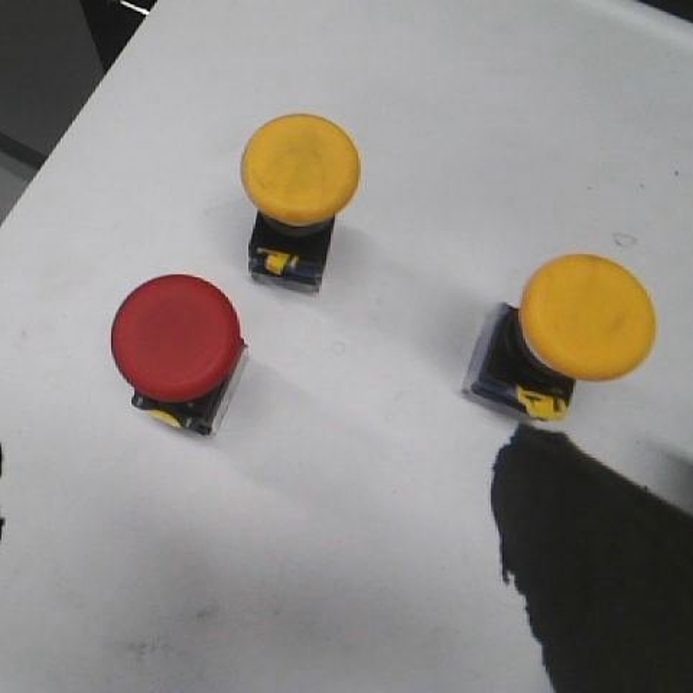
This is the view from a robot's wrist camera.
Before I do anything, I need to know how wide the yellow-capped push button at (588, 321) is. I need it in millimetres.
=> 38 millimetres
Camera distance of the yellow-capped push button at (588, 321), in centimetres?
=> 20.6 centimetres
